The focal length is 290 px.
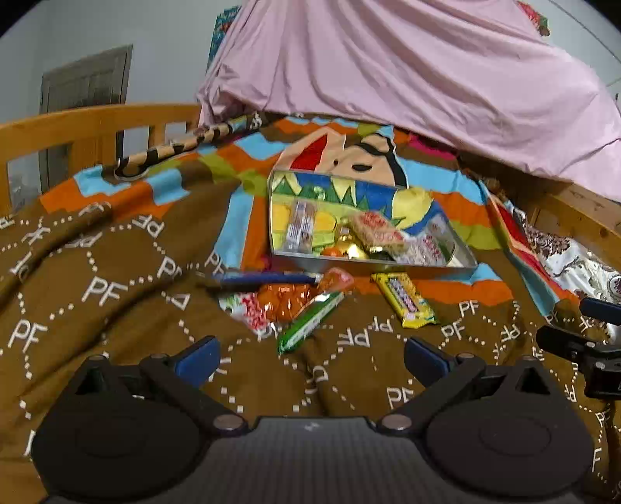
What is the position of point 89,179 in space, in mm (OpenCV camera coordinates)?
(-349, -140, 331)

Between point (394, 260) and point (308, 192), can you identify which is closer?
point (394, 260)

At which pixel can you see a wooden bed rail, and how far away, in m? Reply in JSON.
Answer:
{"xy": [97, 124], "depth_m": 0.364}

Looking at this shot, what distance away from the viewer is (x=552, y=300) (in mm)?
360

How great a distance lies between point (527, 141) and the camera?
0.604 metres

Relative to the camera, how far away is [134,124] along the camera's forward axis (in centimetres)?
46.9

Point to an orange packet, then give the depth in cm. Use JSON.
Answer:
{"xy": [285, 301], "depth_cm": 28.4}

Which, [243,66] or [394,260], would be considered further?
[243,66]

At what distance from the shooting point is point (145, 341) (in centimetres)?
19.0

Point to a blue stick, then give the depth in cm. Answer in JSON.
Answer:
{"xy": [268, 278], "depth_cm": 30.7}

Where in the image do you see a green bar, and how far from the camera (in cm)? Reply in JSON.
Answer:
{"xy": [309, 328], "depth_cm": 27.6}

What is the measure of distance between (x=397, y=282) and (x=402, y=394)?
189 mm

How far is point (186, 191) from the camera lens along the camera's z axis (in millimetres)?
367

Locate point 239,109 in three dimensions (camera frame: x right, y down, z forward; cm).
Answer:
(-23.2, -50.0, 78.1)

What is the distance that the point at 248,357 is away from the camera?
0.723 feet

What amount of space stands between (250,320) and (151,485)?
23.0 centimetres

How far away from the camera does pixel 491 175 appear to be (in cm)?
76.6

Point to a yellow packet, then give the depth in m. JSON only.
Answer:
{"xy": [404, 299], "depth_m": 0.362}

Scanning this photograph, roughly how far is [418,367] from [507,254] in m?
0.549

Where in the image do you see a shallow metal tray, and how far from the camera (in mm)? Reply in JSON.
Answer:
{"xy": [468, 267], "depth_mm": 438}

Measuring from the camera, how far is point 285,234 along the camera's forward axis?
41.9cm

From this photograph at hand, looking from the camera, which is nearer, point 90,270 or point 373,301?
point 90,270

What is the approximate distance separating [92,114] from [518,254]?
86.3 centimetres
